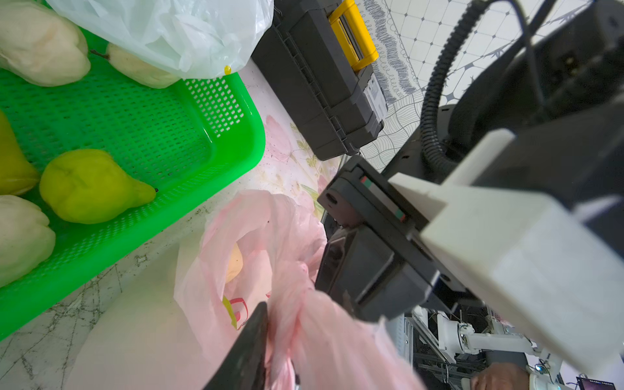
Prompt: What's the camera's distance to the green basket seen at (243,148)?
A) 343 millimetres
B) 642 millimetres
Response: A

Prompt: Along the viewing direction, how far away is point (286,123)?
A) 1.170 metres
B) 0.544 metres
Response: B

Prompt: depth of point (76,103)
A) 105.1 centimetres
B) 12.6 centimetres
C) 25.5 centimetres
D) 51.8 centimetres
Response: C

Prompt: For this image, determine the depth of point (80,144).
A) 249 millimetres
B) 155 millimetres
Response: A

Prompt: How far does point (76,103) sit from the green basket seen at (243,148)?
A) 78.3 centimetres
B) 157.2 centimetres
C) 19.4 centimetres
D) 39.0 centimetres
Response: C

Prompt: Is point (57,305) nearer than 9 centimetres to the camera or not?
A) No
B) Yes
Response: A

